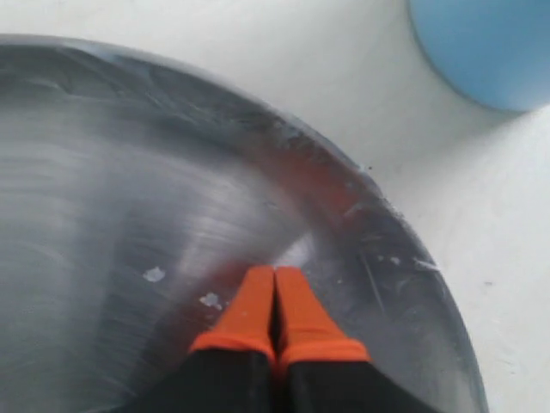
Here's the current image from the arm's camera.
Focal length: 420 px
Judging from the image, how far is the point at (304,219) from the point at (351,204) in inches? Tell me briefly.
Somewhere around 0.6 in.
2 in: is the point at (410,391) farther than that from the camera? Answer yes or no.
Yes
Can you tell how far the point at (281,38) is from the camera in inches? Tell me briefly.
Looks like 5.4 in.
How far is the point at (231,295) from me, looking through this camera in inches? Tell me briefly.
About 4.7 in from the camera.
